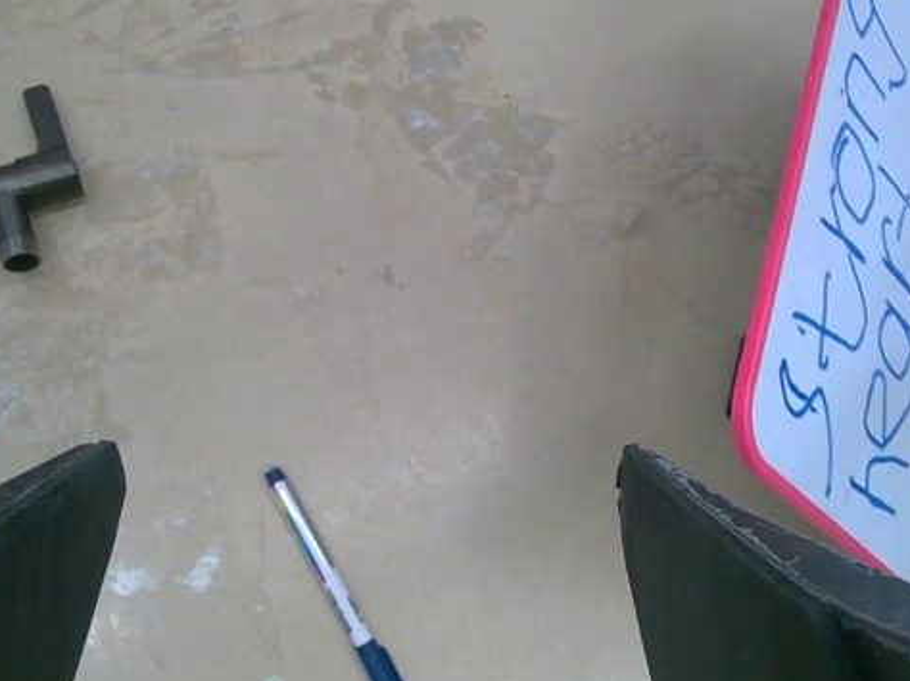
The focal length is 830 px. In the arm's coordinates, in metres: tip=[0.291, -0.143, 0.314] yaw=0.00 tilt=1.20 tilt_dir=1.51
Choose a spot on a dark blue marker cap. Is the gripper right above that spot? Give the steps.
Dark blue marker cap: at (375, 658)
Spot straight below the gripper: (304, 578)
Error right in the image ≈ 0.037 m
Error up in the image ≈ -0.039 m
Image right, in the arm's axes = (cos(yaw), sin(yaw)) = (cos(0.00), sin(0.00)) = (1.000, 0.000)
Image up, in the arm's axes = (-sin(yaw), cos(yaw)) = (0.000, 1.000)
Move = error right * image right + error up * image up = 0.037 * (1.000, 0.000) + (-0.039) * (0.000, 1.000) = (0.037, -0.039) m
New position = tip + move = (0.291, -0.143) + (0.037, -0.039) = (0.328, -0.182) m
Length of the move = sqrt(0.037^2 + (-0.039)^2) = 0.054 m
Lined up (within 0.02 m)? 0.054 >= 0.02, so no
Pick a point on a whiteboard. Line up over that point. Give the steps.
Whiteboard: at (866, 380)
Spot straight below the gripper: (304, 578)
Error right in the image ≈ 0.249 m
Error up in the image ≈ 0.080 m
Image right, in the arm's axes = (cos(yaw), sin(yaw)) = (cos(0.00), sin(0.00)) = (1.000, 0.000)
Image up, in the arm's axes = (-sin(yaw), cos(yaw)) = (0.000, 1.000)
Move = error right * image right + error up * image up = 0.249 * (1.000, 0.000) + 0.080 * (0.000, 1.000) = (0.249, 0.080) m
New position = tip + move = (0.291, -0.143) + (0.249, 0.080) = (0.540, -0.063) m
Length of the move = sqrt(0.249^2 + 0.080^2) = 0.262 m
Already lined up (within 0.02 m)? 0.262 >= 0.02, so no
